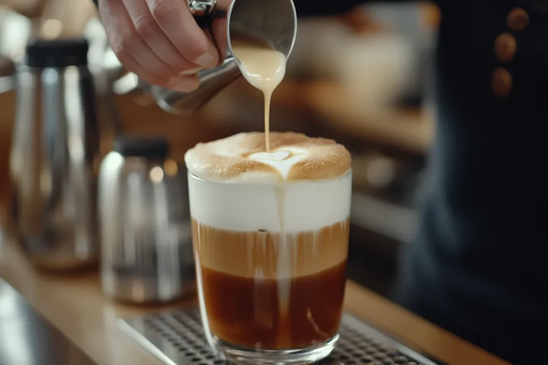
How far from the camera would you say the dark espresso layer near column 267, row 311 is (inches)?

22.1 in

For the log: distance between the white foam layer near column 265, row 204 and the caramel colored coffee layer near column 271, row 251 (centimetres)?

2.6 cm

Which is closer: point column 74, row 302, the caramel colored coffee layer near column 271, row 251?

the caramel colored coffee layer near column 271, row 251

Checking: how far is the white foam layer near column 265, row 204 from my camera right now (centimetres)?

54.4 cm

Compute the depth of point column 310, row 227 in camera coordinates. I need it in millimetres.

552 mm

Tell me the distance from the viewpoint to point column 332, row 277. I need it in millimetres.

573 mm

